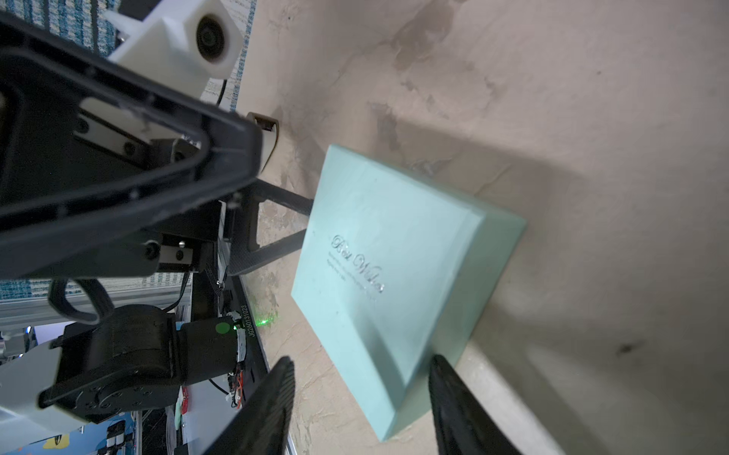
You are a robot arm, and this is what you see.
(1) Align with the mint-green jewelry box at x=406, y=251: left or right?
Solution: right
(2) How far is the mint-green jewelry box from where the picture was taken? No need to be exact.
Solution: about 10 cm
(3) Which direction along the image's vertical axis must the gripper shift to point at the mint-green jewelry box?
Solution: up
